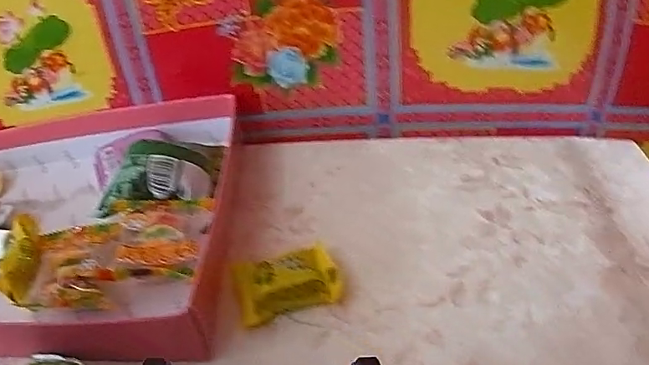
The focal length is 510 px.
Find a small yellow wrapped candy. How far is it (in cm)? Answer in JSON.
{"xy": [287, 282], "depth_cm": 21.2}
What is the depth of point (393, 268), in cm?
23.0
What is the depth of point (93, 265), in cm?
22.9
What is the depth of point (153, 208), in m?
0.25
